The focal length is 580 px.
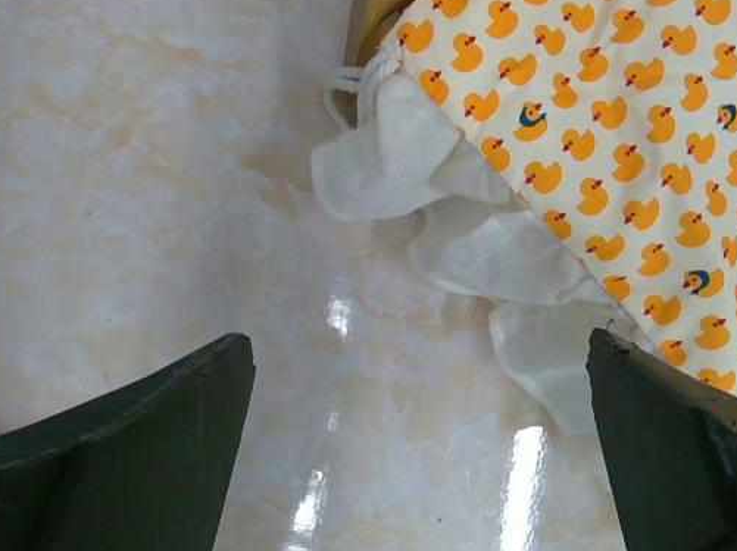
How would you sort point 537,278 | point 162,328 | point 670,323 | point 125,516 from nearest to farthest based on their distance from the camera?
point 125,516 < point 670,323 < point 537,278 < point 162,328

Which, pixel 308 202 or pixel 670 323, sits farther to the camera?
pixel 308 202

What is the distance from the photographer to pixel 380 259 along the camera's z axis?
0.359 m

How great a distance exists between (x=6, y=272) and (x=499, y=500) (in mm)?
322

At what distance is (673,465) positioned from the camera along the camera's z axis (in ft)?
0.308

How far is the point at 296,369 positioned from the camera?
0.351 m

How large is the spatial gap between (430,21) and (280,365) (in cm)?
20.9

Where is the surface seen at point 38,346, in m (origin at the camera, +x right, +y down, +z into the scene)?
(-0.185, 0.040, 0.337)

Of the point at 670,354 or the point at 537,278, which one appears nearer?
the point at 670,354

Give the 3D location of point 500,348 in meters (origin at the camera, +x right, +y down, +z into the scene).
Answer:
(0.074, 0.041, 0.318)

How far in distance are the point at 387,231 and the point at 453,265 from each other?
0.243 ft

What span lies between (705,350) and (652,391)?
172 mm

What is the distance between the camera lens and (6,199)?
340 millimetres

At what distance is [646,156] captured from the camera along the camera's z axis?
24.1cm

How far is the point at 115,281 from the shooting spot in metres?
0.343

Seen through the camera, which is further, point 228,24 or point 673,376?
point 228,24

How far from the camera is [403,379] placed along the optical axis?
35.7cm

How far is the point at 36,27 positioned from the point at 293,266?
204mm

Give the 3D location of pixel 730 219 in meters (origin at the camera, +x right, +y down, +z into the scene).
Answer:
(0.162, -0.025, 0.243)

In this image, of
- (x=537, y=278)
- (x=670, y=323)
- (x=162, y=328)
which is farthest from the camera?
(x=162, y=328)

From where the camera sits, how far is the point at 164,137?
350 millimetres

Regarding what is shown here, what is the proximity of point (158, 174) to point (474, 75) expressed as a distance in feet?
0.656

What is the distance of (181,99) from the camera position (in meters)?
0.353
